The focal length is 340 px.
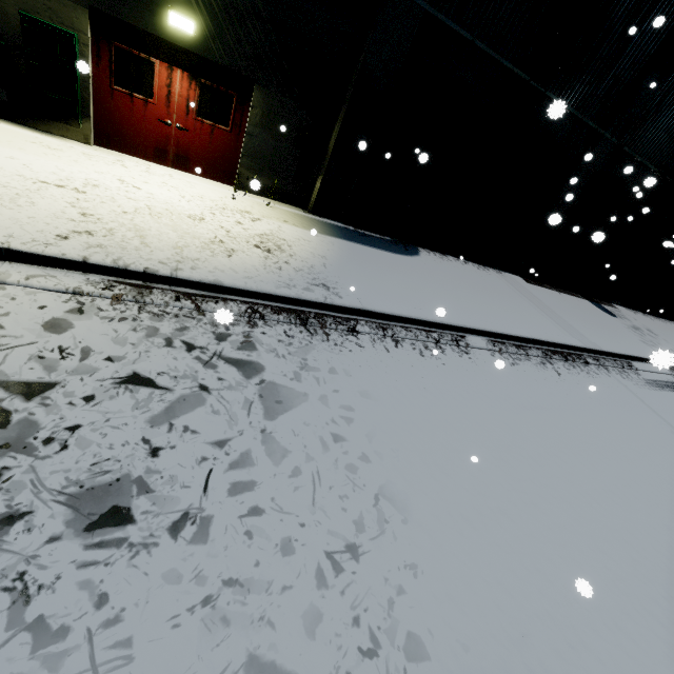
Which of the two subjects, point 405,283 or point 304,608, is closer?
point 304,608

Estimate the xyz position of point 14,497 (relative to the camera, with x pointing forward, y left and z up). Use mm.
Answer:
(2459, 2355, -1172)

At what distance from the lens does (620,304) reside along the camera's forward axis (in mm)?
16922

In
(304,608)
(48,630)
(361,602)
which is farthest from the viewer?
(361,602)

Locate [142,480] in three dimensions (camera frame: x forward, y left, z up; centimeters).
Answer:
(286, 165, -122)

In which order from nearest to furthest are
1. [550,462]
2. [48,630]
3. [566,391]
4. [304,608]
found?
1. [48,630]
2. [304,608]
3. [550,462]
4. [566,391]

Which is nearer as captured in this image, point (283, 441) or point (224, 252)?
point (283, 441)

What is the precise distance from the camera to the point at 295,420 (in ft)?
13.0

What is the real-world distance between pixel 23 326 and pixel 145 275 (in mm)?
1497

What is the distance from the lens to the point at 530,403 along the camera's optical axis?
640 centimetres

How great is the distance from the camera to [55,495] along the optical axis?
256 cm

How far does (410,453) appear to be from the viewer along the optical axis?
4250 millimetres

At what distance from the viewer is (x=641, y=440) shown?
22.9 ft

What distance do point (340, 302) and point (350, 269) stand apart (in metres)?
1.70

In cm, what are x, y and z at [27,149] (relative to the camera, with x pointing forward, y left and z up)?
(609, 559, 340)

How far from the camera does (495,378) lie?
6648mm

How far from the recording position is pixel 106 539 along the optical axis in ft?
8.13

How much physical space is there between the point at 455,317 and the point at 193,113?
7.39 meters

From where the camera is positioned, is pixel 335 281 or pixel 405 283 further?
pixel 405 283

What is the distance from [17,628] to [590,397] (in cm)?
954

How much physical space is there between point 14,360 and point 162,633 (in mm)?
2809

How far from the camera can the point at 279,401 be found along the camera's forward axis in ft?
13.5

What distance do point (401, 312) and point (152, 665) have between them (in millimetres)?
5743
